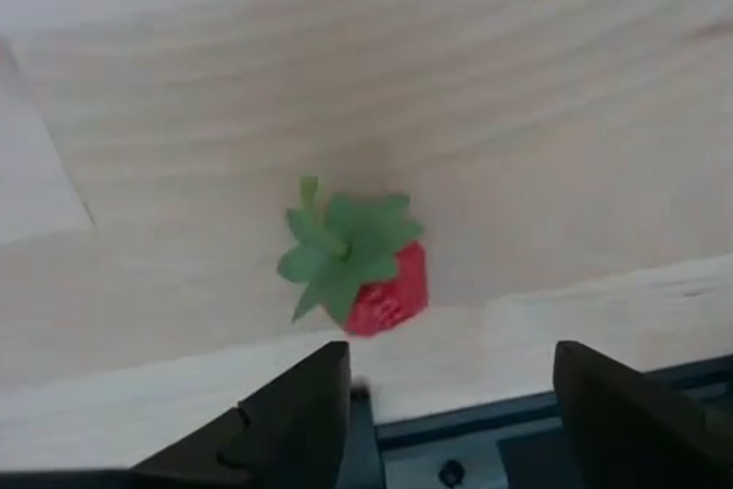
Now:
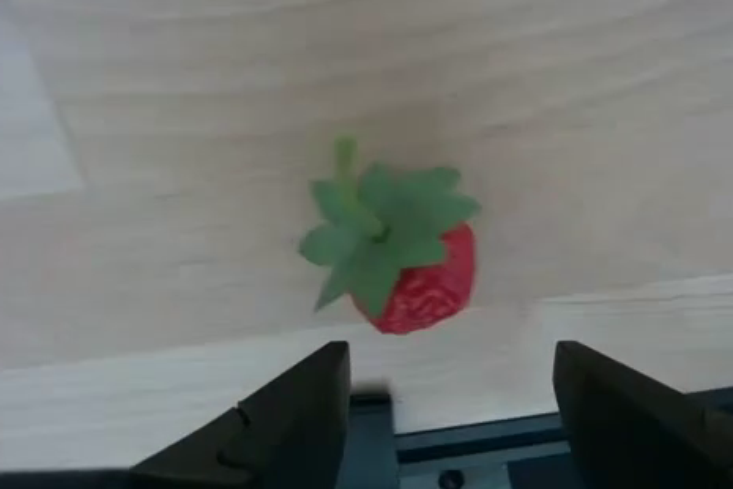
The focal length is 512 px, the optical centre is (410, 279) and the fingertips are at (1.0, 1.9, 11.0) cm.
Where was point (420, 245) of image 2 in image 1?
[376, 262]
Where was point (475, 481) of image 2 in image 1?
[451, 463]
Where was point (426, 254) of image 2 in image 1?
[382, 269]
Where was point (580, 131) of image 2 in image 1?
[511, 156]
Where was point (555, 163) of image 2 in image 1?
[492, 184]
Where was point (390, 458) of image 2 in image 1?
[371, 446]
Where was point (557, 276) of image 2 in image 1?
[506, 279]
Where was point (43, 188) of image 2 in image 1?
[53, 229]
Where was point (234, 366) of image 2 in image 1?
[225, 373]
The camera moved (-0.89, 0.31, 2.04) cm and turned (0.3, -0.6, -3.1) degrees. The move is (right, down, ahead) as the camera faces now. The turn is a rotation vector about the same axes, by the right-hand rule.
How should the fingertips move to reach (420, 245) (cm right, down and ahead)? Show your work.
In image 1: (376, 262)
Lens distortion: small
With the camera's turn undone = (376, 262) rotated by (-0.3, 0.6, 3.1) degrees = (382, 263)
Disparity in x = 382 - 420 = -38 px
Pixels from centre = 382 - 410 = -28 px
Depth = (focal length × move right - pixels from centre × move ahead) / disparity = (512 × (-0.89) - (-28) × 2.04) / (-38) = (-455.68 - (-57.12)) / (-38) = -398.56 / (-38) = 10.5 cm
Right of the camera = (x - centre x) × depth / focal length = (420 - 410) × 10.5 / 512 = 0.2 cm
Down from the camera = (y - centre y) × depth / focal length = (245 - 279) × 10.5 / 512 = -0.7 cm
Offset = (right, down, depth) - fingertips = (0.2, -0.7, 10.5) - (1.0, 1.9, 11.0) = (-0.8, -2.6, -0.5) cm
Between the fingers? no
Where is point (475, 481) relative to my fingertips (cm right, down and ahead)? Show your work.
In image 1: (451, 463)
Lens distortion: small
With the camera's turn undone = (451, 463) rotated by (-0.3, 0.6, 3.1) degrees = (446, 468)
Disparity in x = 446 - 475 = -29 px
Pixels from centre = 446 - 410 = 36 px
Depth = (focal length × move right - pixels from centre × move ahead) / disparity = (512 × (-0.89) - 36 × 2.04) / (-29) = (-455.68 - 73.44) / (-29) = -529.12 / (-29) = 18.2 cm
Right of the camera = (x - centre x) × depth / focal length = (475 - 410) × 18.2 / 512 = 2.3 cm
Down from the camera = (y - centre y) × depth / focal length = (481 - 279) × 18.2 / 512 = 7.2 cm
Offset = (right, down, depth) - fingertips = (2.3, 7.2, 18.2) - (1.0, 1.9, 11.0) = (1.3, 5.3, 7.2) cm
Between the fingers? no
